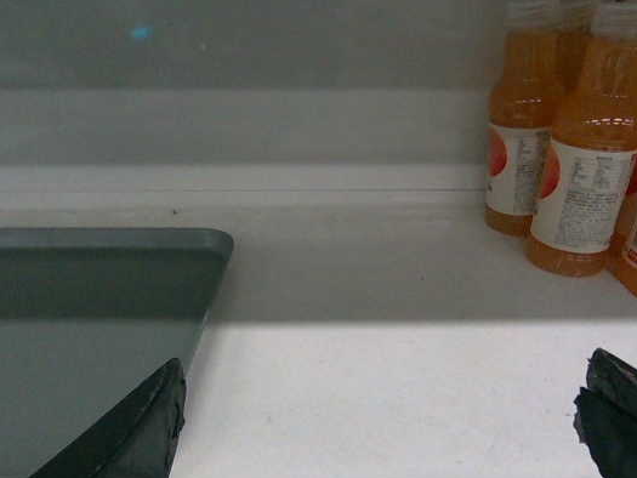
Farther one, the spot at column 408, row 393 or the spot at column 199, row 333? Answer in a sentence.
Between the spot at column 408, row 393 and the spot at column 199, row 333, the object deeper in the scene is the spot at column 199, row 333.
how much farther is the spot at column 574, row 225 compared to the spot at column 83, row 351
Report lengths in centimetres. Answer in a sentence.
The offset in depth of the spot at column 574, row 225 relative to the spot at column 83, row 351 is 5.6 cm.
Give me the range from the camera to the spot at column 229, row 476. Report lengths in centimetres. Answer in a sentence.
Along the camera's viewing axis, the spot at column 229, row 476 is 23.9 cm out.
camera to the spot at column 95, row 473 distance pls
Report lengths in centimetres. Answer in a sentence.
Seen from the camera, the spot at column 95, row 473 lies at a depth of 6.7 cm.
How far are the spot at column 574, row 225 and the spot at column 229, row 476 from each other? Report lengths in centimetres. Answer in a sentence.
A string stretched from the spot at column 574, row 225 to the spot at column 229, row 476 would measure 31.3 cm.
